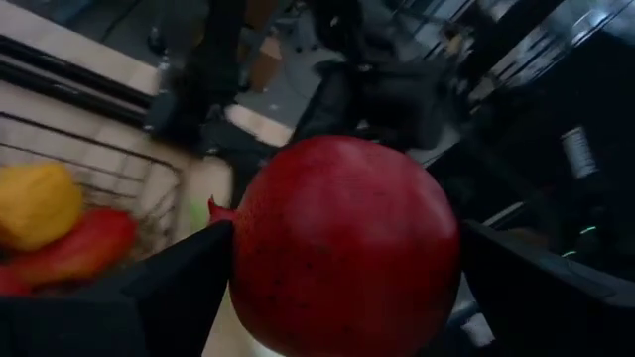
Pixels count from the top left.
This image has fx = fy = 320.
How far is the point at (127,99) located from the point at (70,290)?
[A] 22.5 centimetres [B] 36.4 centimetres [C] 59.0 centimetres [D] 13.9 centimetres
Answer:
B
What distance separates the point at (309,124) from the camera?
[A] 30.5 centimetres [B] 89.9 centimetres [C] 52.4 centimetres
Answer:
A
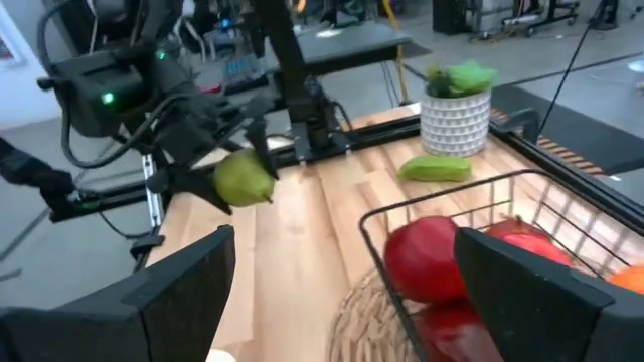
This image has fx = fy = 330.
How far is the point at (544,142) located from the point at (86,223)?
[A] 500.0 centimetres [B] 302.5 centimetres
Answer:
B
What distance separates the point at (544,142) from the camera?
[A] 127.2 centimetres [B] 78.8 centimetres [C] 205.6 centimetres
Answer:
C
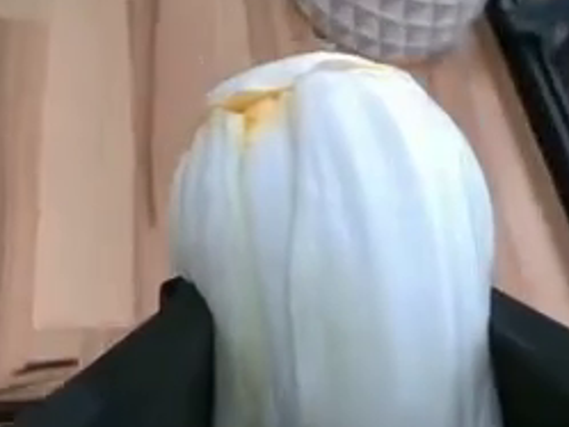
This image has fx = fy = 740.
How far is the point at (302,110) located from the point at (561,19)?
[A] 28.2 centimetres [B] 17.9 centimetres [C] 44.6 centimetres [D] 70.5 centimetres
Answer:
C
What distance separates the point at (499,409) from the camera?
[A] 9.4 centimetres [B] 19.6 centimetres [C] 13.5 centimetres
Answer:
A
